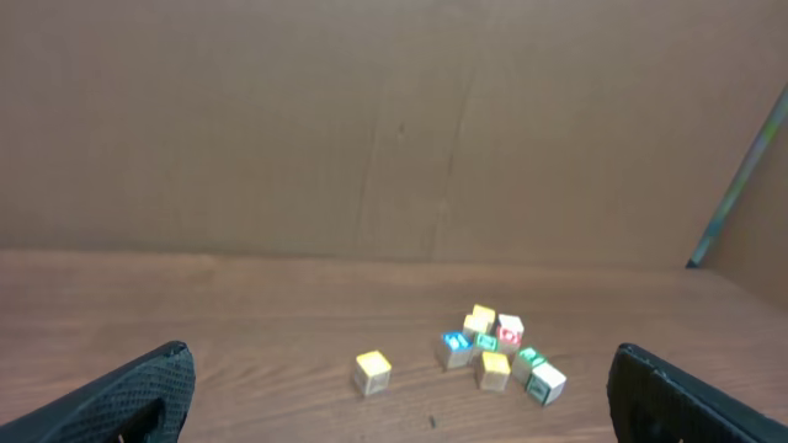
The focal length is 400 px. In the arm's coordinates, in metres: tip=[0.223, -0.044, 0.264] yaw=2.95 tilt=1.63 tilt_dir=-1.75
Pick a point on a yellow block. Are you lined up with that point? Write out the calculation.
Yellow block: at (373, 363)
Going straight down, the gripper lands: below the image
Error right in the image ≈ 0.024 m
Error up in the image ≈ 0.274 m
Image right, in the arm's axes = (cos(yaw), sin(yaw)) = (cos(2.95), sin(2.95)) = (-0.982, 0.190)
Image up, in the arm's axes = (-sin(yaw), cos(yaw)) = (-0.190, -0.982)
Move = error right × image right + error up × image up = 0.024 × (-0.982, 0.190) + 0.274 × (-0.190, -0.982) = (-0.076, -0.265) m
Target = tip + move = (0.223, -0.044) + (-0.076, -0.265) = (0.147, -0.309) m
Length of the move = √((-0.076)² + (-0.265)²) = 0.276 m
Lined up (within 0.02 m)? 0.276 ≥ 0.02, so no
